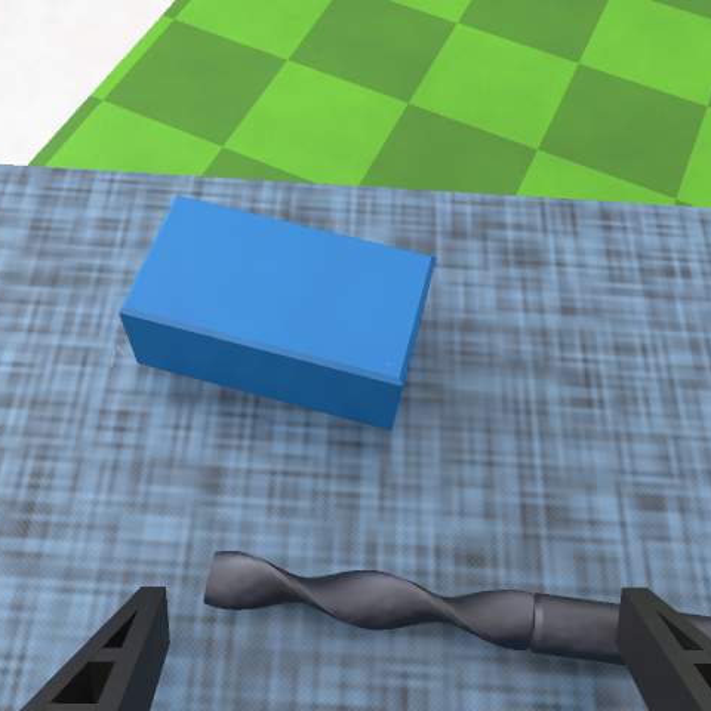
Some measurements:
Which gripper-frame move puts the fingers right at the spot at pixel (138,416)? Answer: left: 5.8 centimeters; up: 2.4 centimeters; forward: 4.3 centimeters
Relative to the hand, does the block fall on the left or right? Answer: left
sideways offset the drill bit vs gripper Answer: right: 2.1 centimeters
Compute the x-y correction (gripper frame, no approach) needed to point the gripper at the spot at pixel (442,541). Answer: right: 1.3 centimeters; up: 0.2 centimeters
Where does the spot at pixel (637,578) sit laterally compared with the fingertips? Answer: right: 5.5 centimeters
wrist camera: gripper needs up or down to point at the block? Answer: up
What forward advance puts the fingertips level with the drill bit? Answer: ~0.6 centimeters
